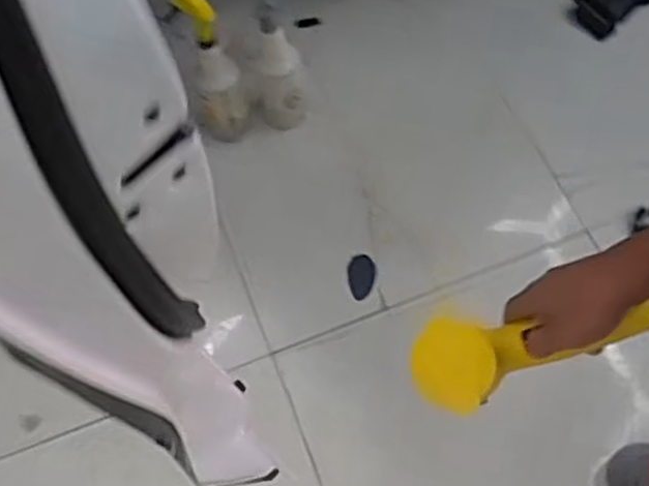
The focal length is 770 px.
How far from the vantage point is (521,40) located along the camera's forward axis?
62.13 inches

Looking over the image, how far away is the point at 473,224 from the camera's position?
140.3 centimetres

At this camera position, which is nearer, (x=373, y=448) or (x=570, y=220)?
(x=373, y=448)

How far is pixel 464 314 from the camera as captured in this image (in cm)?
132.5

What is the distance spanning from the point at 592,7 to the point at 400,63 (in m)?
0.42

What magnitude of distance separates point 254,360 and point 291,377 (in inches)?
2.70

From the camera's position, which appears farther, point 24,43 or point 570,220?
point 570,220

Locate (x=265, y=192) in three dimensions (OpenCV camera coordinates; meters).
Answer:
(-0.107, -0.091, 1.428)

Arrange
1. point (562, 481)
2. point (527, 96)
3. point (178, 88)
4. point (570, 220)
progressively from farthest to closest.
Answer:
1. point (527, 96)
2. point (570, 220)
3. point (562, 481)
4. point (178, 88)

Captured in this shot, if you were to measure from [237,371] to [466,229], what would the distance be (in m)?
0.49

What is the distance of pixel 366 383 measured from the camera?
129.4 cm

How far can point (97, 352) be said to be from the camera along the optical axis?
43.3 centimetres

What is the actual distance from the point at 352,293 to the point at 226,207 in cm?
27.9

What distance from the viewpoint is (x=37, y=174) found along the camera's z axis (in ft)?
1.07

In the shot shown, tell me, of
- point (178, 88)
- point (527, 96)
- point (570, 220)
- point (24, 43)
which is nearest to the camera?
point (24, 43)

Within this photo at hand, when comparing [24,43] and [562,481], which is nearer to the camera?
[24,43]

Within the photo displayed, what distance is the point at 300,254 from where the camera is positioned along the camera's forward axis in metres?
1.38

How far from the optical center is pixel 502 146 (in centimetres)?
146.6

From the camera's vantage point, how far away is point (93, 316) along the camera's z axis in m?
0.41

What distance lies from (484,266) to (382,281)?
187 mm

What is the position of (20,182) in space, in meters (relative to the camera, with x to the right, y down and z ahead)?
(-0.123, -0.024, 0.320)

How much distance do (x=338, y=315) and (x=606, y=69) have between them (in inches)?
30.00

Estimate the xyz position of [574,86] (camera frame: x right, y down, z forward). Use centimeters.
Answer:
(50.1, -31.2, 152.7)
